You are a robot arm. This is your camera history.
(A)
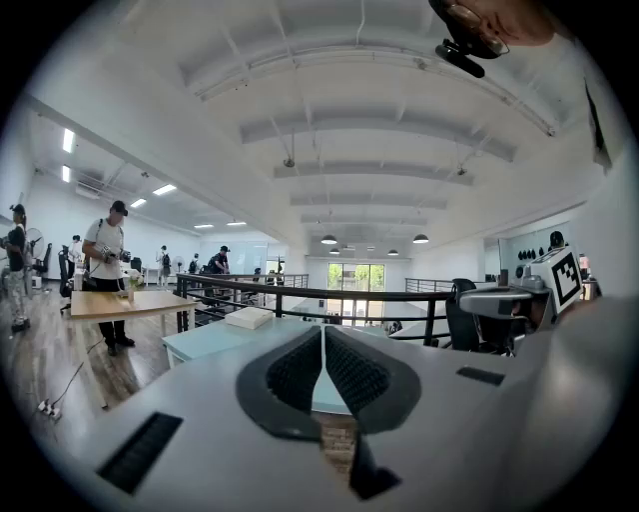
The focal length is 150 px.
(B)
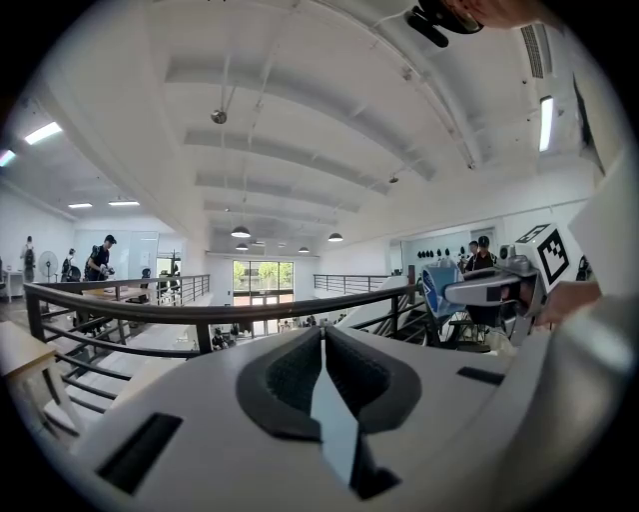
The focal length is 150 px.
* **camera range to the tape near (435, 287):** 0.2 meters
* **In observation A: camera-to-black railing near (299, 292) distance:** 1.3 meters
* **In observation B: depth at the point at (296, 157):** 3.0 meters
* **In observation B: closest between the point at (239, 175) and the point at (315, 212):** the point at (239, 175)
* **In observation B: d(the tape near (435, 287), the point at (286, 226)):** 6.2 meters
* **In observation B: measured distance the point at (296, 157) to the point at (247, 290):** 5.0 meters
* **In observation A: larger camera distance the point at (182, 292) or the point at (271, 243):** the point at (271, 243)
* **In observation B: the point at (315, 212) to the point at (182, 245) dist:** 4.7 meters
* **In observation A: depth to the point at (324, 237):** 4.7 meters
